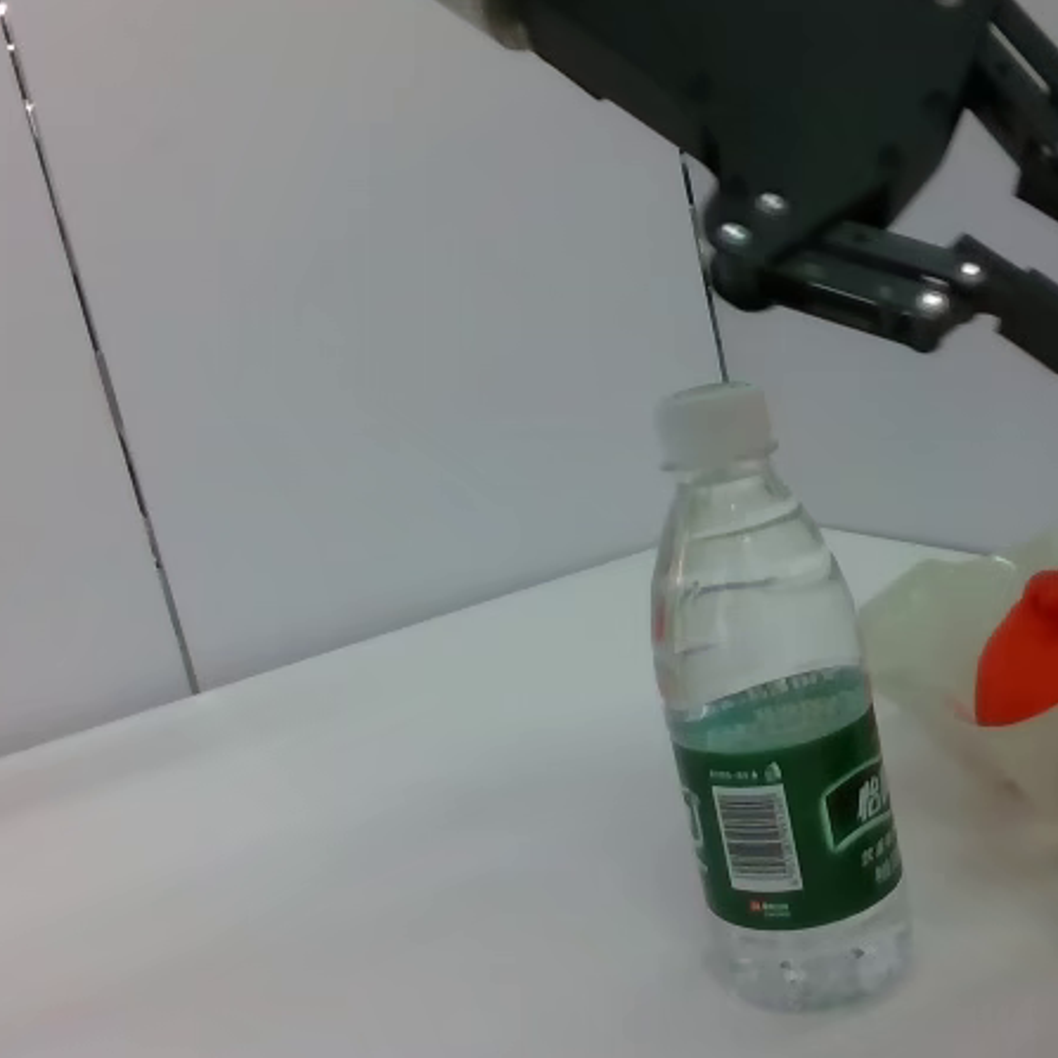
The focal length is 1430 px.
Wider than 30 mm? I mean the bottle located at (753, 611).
Yes
